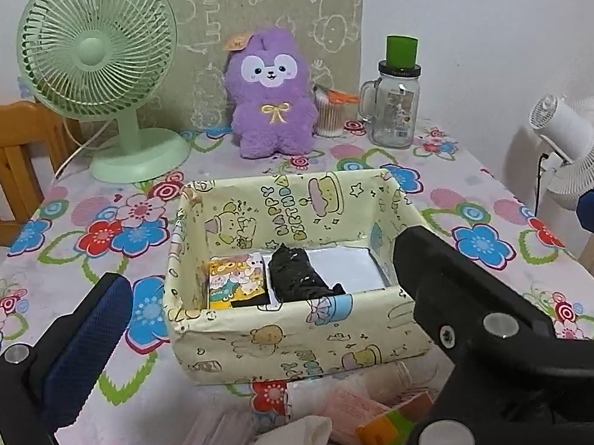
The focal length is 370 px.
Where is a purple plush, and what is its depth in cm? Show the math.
Position in the image: (267, 76)
Opposite edges: (233, 100), (308, 88)
Apparent size = √((308 − 233)² + (100 − 88)²) = 76 px
Physical size ≈ 12.3 cm
Depth = focal length × physical size ÷ apparent size = 370 × 12.3 ÷ 76 = 59.9 cm
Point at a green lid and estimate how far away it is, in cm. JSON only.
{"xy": [399, 46], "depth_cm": 54.0}
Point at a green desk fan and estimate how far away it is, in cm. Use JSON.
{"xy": [98, 30], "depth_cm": 37.6}
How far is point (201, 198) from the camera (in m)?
0.330
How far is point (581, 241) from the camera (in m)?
1.120
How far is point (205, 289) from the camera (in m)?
0.308
